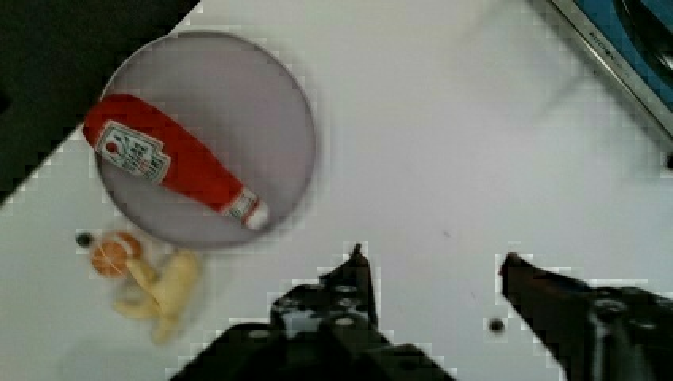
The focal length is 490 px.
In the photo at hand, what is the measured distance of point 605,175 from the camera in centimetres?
56.6

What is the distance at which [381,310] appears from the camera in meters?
0.559

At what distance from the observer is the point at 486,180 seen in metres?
0.565

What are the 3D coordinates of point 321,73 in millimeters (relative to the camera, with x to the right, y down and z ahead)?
(-26, -129, 565)

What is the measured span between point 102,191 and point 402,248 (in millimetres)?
346

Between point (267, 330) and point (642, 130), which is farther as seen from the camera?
point (642, 130)

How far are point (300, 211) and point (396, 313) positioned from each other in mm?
158

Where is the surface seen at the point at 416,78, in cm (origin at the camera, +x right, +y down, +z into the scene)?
(8.4, -12.4, 56.8)

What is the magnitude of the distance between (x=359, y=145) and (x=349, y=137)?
0.56 inches

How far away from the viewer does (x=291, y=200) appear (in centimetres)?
55.0

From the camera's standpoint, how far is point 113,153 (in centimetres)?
48.5

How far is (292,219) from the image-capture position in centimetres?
55.7

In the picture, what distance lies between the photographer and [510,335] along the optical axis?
0.560m

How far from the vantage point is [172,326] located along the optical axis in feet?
1.819

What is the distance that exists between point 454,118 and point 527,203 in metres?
0.129

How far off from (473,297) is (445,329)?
0.160 ft

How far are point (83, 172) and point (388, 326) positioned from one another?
15.23 inches

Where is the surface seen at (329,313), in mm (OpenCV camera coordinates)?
(-4, 31, 119)

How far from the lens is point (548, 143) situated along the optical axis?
0.566 meters

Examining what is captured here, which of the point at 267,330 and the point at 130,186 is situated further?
the point at 130,186

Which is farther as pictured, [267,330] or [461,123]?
[461,123]
